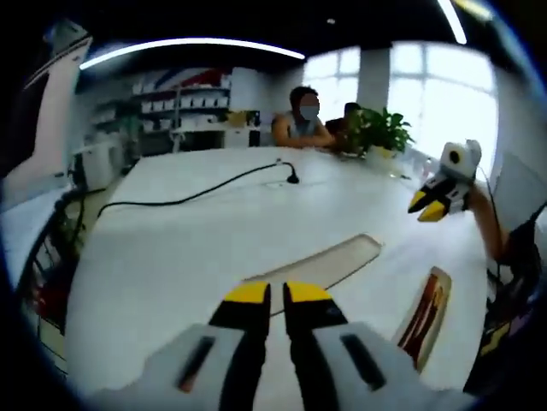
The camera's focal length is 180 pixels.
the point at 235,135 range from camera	2.7 meters.
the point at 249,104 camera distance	4.5 meters.
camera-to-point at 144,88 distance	2.9 meters.
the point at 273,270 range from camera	0.2 meters.
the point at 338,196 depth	0.5 meters.
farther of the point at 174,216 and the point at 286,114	The point at 286,114.
